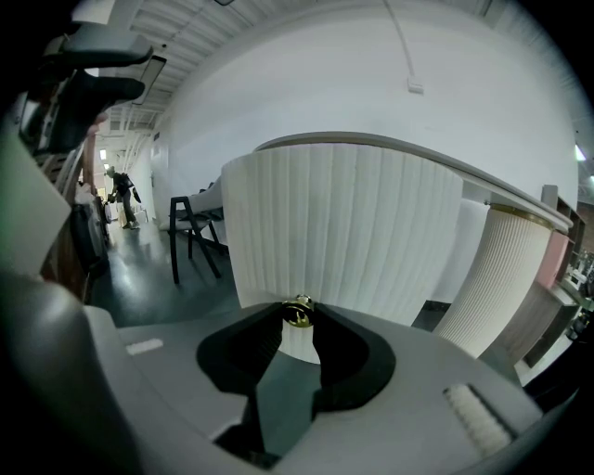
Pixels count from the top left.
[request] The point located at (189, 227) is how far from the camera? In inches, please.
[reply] Around 32.1 in.
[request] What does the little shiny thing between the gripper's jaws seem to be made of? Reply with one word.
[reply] Metal
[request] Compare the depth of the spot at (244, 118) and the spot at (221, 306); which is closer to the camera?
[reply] The spot at (221, 306).
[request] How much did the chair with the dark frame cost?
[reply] The photo doesn't show what the chair cost, so I can't tell.
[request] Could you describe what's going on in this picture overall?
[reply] A wide, fisheye view shows a gripper with dark jaws around a small shiny gold-coloured object, in front of a large pale ribbed piece of furniture. Behind it are a white wall, a dark-framed chair and a shiny grey floor. Farther back on the left, a person in dark clothes is standing.
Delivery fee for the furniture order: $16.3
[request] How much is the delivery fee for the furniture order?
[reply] It is $16.3
